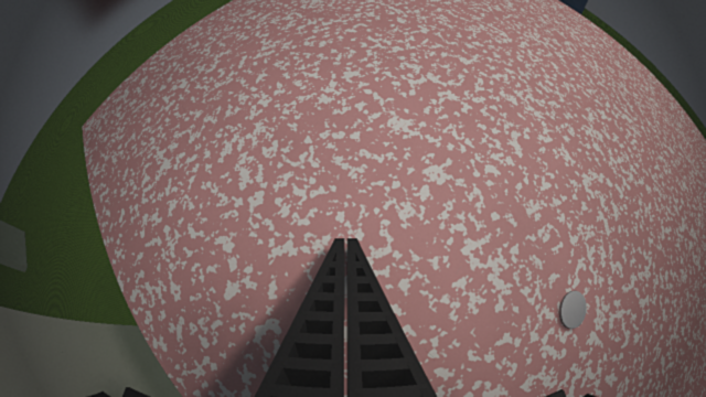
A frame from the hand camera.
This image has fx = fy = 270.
Camera distance of pixel (606, 130)?
a) 131 mm b) 231 mm
a) 131 mm
Estimate how far from the lens pixel (94, 119) is.
a) 280 mm b) 743 mm c) 456 mm d) 172 mm
d) 172 mm
What is the depth value of pixel (75, 299)?
a) 3120 mm b) 1704 mm c) 931 mm
c) 931 mm
